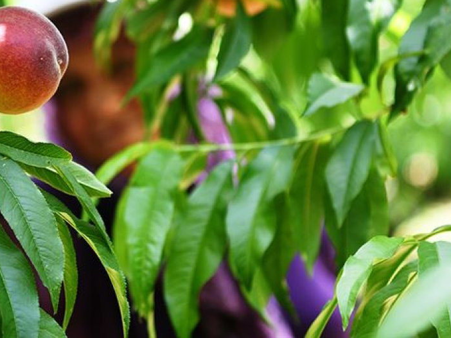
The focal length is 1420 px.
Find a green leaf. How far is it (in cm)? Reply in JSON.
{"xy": [146, 222], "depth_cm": 106.3}
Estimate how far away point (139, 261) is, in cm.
105.1
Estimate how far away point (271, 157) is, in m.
1.10
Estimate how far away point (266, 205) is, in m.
1.07
